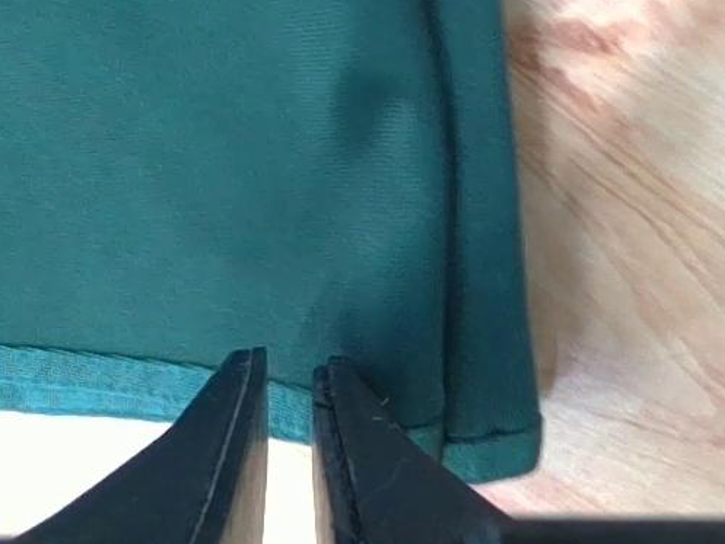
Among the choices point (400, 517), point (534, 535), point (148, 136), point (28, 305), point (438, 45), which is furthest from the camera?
point (28, 305)

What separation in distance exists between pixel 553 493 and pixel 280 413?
5.1cm

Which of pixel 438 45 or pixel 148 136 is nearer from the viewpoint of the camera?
pixel 438 45

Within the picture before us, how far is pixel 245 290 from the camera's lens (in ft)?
0.556

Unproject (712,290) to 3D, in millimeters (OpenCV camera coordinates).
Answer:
(53, 3, 148)

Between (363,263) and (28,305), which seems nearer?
(363,263)

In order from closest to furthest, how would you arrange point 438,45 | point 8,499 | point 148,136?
1. point 438,45
2. point 148,136
3. point 8,499

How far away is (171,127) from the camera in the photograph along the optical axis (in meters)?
0.162

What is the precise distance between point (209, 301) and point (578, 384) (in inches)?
2.64

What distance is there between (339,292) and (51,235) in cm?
6.0

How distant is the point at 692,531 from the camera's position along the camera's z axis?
35 mm

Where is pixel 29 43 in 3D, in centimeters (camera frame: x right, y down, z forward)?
(-6.0, -4.1, 16.4)

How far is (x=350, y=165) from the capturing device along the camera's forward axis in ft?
0.498

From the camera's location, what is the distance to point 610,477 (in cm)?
16.7

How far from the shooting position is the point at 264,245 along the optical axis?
16.4 centimetres

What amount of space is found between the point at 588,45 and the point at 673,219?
29 millimetres

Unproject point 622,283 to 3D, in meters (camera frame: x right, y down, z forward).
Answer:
(0.040, 0.002, 0.152)

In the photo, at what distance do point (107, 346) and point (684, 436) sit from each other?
109 millimetres

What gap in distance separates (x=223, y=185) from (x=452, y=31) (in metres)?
0.048

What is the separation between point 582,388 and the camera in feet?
0.528

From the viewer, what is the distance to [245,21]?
14.9cm

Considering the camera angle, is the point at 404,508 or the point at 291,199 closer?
the point at 404,508

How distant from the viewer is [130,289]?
0.179m
